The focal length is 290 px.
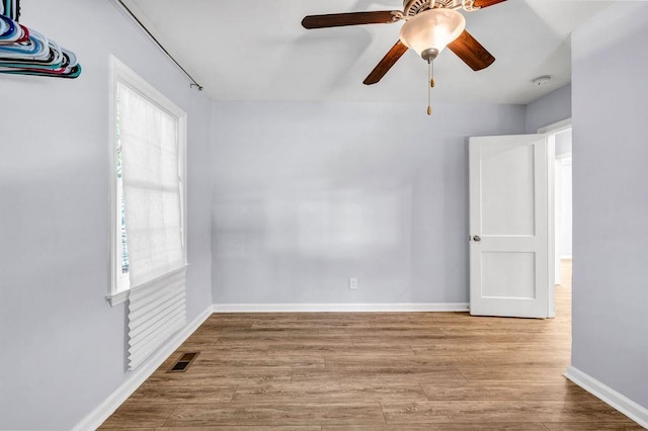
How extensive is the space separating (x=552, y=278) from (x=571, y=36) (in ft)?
7.99

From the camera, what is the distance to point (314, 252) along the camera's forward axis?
3.58 metres

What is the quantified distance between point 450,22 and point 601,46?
4.31 feet

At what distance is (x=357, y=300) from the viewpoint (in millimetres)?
3586

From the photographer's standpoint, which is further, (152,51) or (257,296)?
(257,296)

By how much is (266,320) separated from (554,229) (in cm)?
340

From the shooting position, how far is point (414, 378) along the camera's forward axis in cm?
213

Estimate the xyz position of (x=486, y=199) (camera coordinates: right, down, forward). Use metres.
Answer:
(1.90, -0.18, 3.41)

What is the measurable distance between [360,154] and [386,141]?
1.16ft

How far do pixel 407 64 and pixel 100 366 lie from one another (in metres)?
3.20

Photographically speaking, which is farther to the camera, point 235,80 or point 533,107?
point 533,107

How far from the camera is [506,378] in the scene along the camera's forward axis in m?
2.13

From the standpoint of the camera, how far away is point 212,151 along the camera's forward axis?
354 centimetres

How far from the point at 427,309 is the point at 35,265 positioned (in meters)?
3.55

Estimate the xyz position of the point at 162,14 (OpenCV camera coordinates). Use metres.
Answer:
(-1.10, -1.37, 1.99)

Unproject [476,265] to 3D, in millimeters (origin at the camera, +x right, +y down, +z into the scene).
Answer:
(1784, 587, 3420)

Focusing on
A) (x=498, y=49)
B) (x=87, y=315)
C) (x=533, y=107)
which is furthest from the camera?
(x=533, y=107)

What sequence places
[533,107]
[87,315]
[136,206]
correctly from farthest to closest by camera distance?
[533,107] → [136,206] → [87,315]

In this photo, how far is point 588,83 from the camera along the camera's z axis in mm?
2002

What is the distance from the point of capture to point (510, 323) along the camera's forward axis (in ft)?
10.4

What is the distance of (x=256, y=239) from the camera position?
11.7ft

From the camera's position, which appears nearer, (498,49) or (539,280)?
(498,49)

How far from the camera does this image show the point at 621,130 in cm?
180
